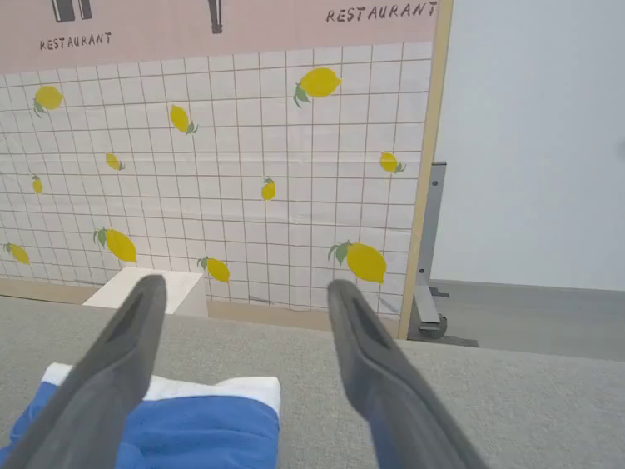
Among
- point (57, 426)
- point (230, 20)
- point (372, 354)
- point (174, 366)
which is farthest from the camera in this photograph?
point (230, 20)

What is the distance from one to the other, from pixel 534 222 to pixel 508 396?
2.360 ft

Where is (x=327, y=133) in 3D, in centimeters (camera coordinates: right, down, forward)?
(2.5, -18.7, 79.2)

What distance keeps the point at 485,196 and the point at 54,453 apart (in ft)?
3.25

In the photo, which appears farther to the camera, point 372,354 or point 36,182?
point 36,182

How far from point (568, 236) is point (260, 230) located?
64.4cm

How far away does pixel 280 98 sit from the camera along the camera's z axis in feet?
2.56

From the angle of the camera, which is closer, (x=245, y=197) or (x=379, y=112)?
(x=379, y=112)

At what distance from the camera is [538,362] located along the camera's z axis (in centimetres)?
38.5

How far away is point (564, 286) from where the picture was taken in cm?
102.1

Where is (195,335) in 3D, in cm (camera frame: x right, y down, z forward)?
(-11.5, 10.0, 39.4)

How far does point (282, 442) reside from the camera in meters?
0.28

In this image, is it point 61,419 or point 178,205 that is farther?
point 178,205

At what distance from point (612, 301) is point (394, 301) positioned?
19.86 inches

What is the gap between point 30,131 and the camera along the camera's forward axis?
33.81 inches

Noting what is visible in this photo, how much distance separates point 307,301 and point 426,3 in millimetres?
596

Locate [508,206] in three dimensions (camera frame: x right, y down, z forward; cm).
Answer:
(40.4, -5.8, 96.0)

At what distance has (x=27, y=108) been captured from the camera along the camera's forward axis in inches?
32.98

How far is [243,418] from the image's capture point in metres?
0.23

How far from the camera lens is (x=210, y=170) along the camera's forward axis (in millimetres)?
847

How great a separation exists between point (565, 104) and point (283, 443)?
0.86 metres

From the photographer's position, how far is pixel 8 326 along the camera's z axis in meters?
0.39

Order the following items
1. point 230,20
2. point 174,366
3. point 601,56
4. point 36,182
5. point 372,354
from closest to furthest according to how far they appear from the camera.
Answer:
point 372,354 → point 174,366 → point 230,20 → point 601,56 → point 36,182
